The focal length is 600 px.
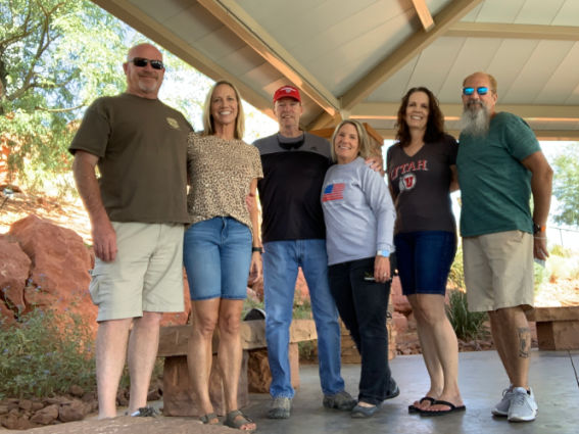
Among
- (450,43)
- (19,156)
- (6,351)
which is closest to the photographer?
(6,351)

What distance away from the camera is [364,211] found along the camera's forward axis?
10.6 ft

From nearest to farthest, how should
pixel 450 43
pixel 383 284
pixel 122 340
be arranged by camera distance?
1. pixel 122 340
2. pixel 383 284
3. pixel 450 43

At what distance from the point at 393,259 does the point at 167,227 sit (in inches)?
46.3

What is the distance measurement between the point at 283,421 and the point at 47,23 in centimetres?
1082

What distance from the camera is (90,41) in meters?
11.4

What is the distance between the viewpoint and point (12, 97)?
1195 cm

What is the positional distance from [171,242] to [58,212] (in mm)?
11729

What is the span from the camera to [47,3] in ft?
38.3

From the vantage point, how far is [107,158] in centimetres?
270

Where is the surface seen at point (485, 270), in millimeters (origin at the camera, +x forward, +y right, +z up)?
(3021, 983, -266)

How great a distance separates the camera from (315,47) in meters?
5.96

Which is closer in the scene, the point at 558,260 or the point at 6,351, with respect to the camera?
the point at 6,351

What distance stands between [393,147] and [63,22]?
9.53 m

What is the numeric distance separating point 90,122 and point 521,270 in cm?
211

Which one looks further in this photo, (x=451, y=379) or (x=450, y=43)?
(x=450, y=43)

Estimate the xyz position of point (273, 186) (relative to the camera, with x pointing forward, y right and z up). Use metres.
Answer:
(3.43, -0.09, 0.17)

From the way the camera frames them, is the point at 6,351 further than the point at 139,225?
Yes

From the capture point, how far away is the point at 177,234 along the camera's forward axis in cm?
280

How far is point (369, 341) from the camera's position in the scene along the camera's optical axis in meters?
3.10

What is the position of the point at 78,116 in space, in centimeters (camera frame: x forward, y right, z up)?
(1325, -464, 220)

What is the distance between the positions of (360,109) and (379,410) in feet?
17.2

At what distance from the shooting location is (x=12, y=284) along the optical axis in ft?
18.5
